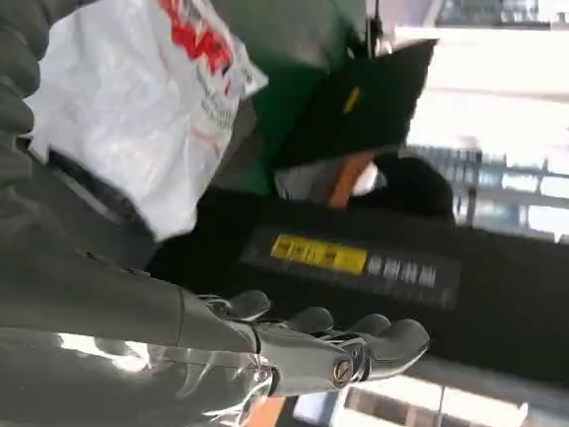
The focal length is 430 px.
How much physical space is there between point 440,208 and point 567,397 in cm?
75.3

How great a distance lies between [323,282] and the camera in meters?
0.388

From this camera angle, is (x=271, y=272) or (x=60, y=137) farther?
(x=271, y=272)

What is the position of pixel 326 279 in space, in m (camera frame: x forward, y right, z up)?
(0.389, 0.039, -0.060)

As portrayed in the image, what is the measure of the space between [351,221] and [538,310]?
0.184m

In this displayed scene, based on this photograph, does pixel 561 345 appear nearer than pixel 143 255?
Yes

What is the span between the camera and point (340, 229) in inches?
16.80

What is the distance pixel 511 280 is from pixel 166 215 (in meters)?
0.288

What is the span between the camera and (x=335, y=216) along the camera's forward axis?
0.439 m

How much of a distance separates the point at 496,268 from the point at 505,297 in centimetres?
2.8

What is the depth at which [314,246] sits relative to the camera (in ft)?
1.372

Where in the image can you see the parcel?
[135,98]

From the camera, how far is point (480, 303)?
33.8 cm

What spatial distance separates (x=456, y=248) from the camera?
37.7 cm

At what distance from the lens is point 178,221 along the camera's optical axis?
35.4 cm

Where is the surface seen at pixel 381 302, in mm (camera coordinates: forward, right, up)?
(361, 83, -76)

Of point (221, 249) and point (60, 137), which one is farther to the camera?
point (221, 249)

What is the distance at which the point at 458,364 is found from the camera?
31.4 centimetres
